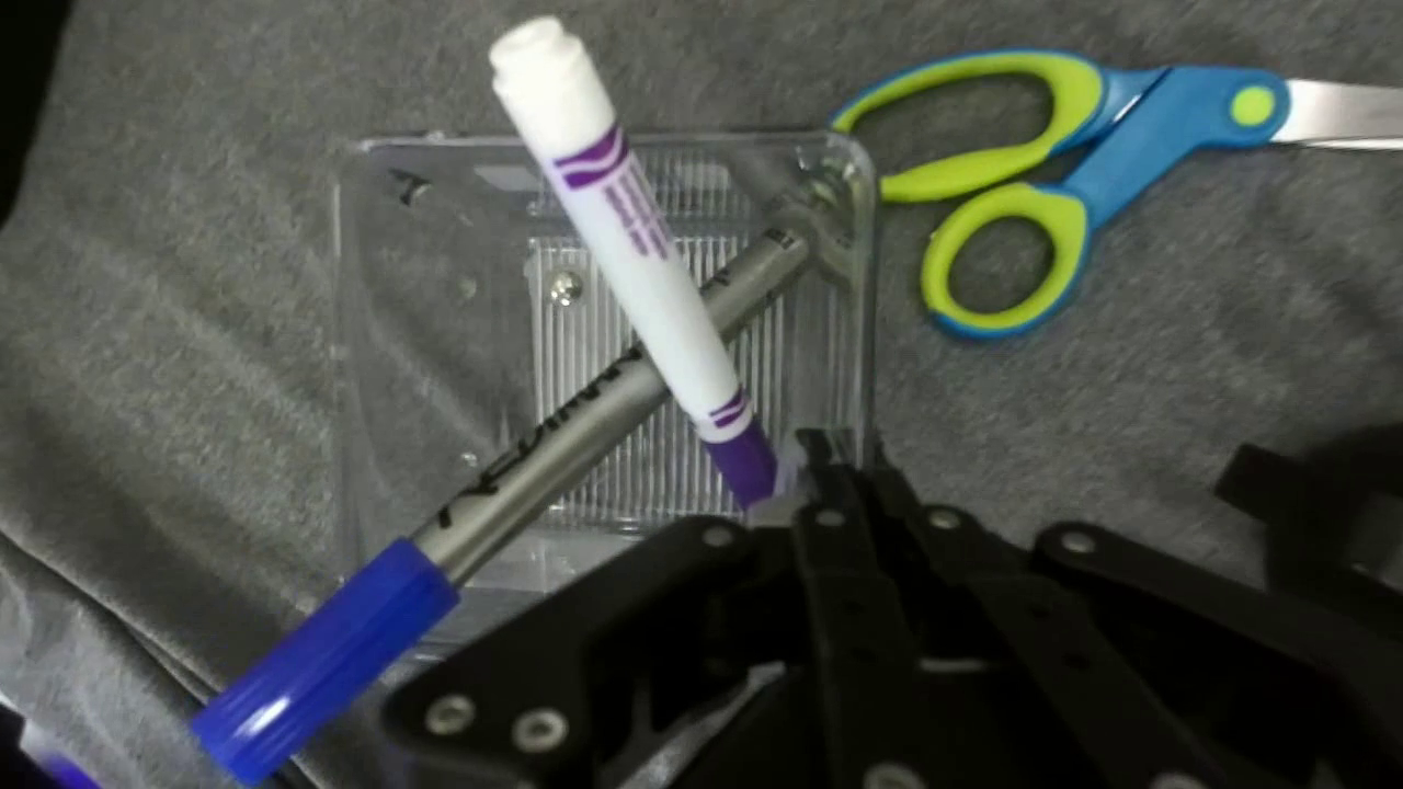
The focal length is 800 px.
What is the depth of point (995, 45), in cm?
24.1
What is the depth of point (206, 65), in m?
0.284
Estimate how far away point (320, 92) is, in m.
0.278
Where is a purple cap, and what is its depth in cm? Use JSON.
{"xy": [742, 456], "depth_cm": 17.8}
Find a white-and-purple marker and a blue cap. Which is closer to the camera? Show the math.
White-and-purple marker: pixel (548, 86), depth ≈ 11.1 cm
Blue cap: pixel (260, 719), depth ≈ 13.7 cm
Compare the depths: 11.1 < 13.7
Closer: white-and-purple marker
